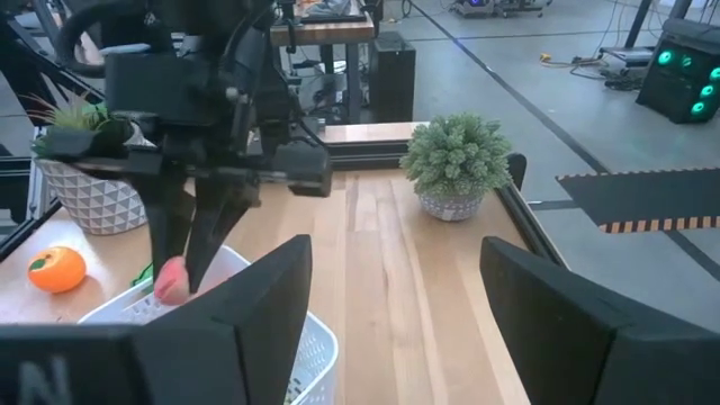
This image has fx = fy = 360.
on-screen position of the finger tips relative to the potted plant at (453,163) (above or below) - Below
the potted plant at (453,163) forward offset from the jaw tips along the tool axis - 14 inches
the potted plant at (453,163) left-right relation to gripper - Right
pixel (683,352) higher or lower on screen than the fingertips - Lower
